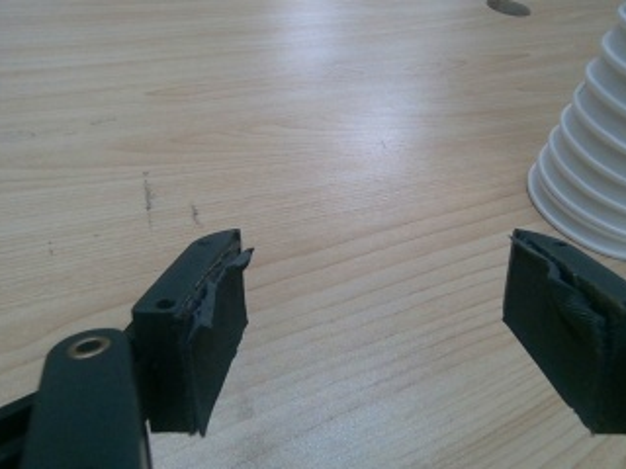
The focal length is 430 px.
distance from pixel <49, 204> to pixel <345, 73> (cm)? Answer in a sentence.
=> From pixel <49, 204> to pixel <345, 73> it is 22 cm.
Estimate depth: pixel <222, 67>. In cm, please. Answer in a sentence.
=> The camera is separated from pixel <222, 67> by 31 cm.
What's the camera's distance to pixel <292, 45> (cm)? Answer in a sentence.
=> In this image, the depth of pixel <292, 45> is roughly 35 cm.
What's the camera depth reading for pixel <345, 73> (cm)? Answer in a sentence.
=> In this image, the depth of pixel <345, 73> is roughly 32 cm.
Is pixel <425, 161> set back farther from the camera than pixel <49, 204>? True or false?
=> True.
What is the depth value of pixel <335, 249> (cm)? Answer in a sentence.
=> The range from the camera to pixel <335, 249> is 20 cm.
What distance separates pixel <145, 260> from the camera (cm)? Answer in a sentence.
=> The range from the camera to pixel <145, 260> is 19 cm.
